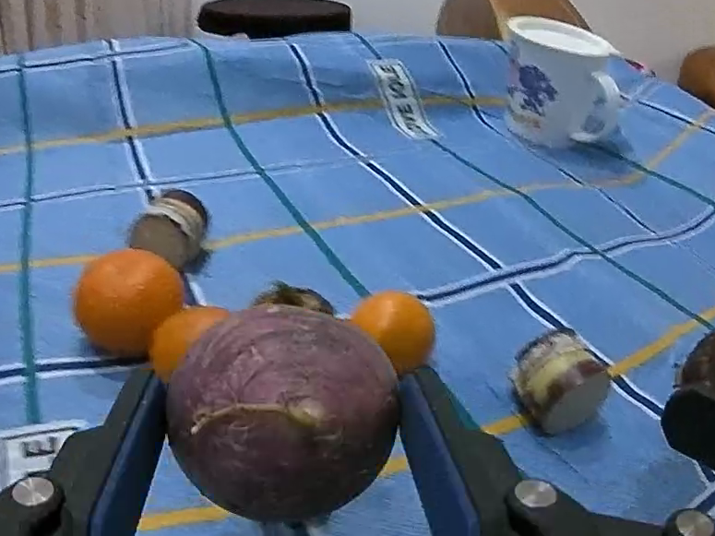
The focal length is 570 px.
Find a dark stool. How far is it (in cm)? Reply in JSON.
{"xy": [234, 15], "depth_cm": 200.8}
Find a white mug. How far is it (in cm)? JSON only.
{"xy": [562, 93], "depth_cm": 41.9}
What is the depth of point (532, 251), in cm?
29.7
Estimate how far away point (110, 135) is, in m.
0.413
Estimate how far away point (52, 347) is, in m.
0.226
